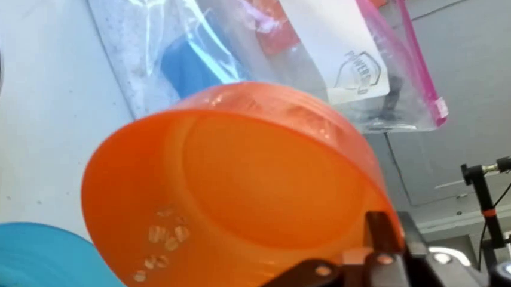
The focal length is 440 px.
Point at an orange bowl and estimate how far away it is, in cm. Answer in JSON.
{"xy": [272, 178], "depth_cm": 18.5}
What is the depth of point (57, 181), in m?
0.264
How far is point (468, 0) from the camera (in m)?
1.235
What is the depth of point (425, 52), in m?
1.320
